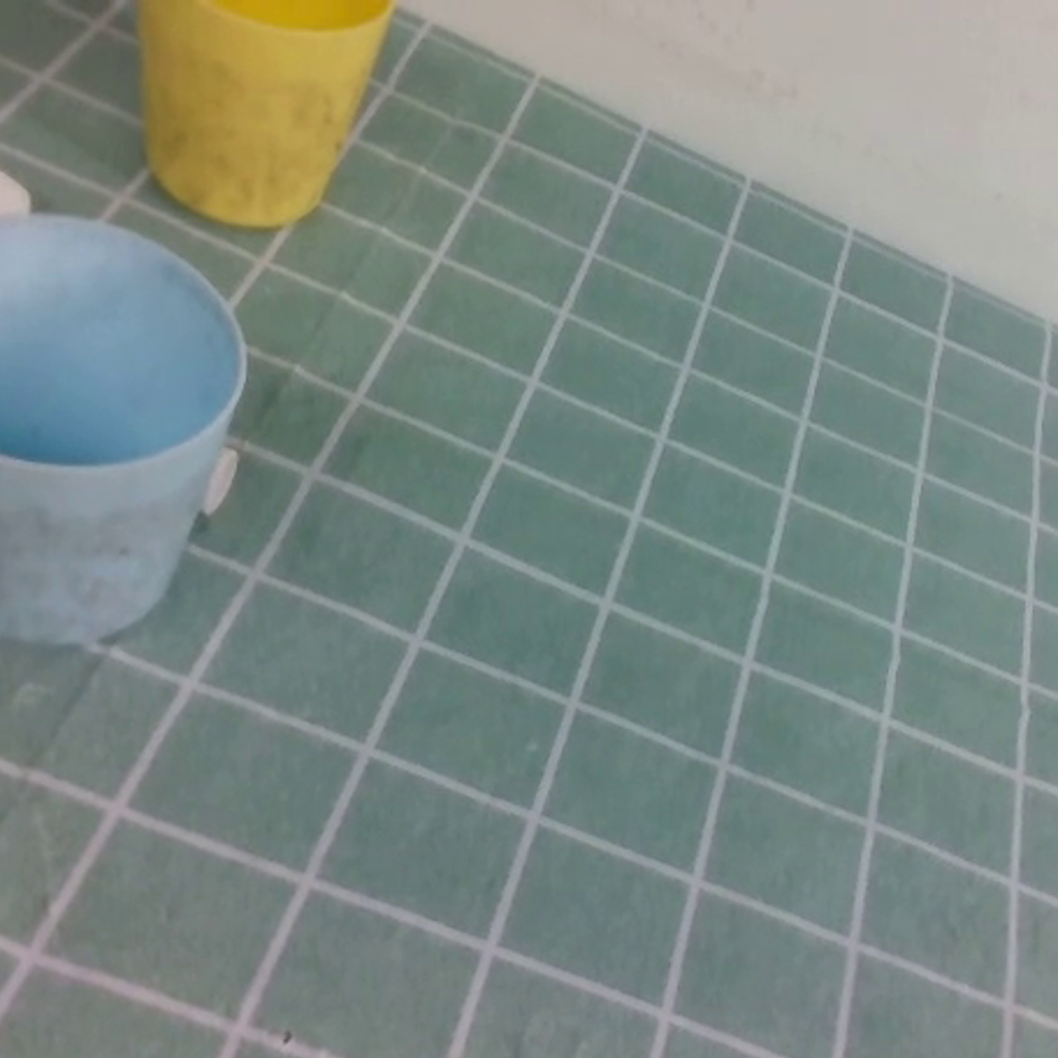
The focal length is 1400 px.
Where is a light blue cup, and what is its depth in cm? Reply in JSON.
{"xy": [93, 358], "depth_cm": 36.7}
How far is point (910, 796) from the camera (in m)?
0.446
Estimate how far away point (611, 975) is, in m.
0.371
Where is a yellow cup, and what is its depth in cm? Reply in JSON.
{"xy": [254, 82], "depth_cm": 43.4}
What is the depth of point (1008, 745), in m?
0.475
